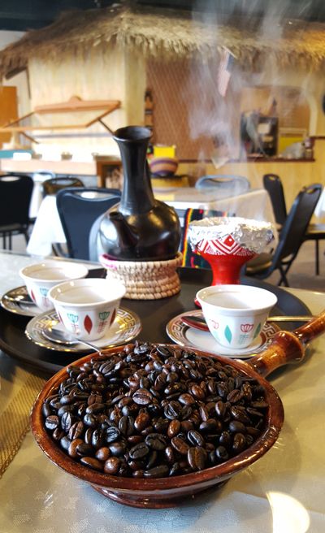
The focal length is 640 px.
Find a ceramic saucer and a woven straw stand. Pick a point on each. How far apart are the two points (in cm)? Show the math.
Ceramic saucer: at (113, 339), depth ≈ 76.0 cm
Woven straw stand: at (145, 277), depth ≈ 91.9 cm
Offset in the image plane ≈ 7.8 cm
Depth offset = 91.9 − 76.0 = 15.9 cm
Total distance = √(offset in the image plane² + depth offset²) = √(7.8² + 15.9²) = 17.7 cm
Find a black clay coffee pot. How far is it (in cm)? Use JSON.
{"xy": [138, 209], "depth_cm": 92.6}
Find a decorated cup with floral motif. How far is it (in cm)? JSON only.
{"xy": [236, 313], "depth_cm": 70.5}
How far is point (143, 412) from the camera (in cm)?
56.3
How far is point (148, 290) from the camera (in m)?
0.925
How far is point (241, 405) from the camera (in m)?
0.579
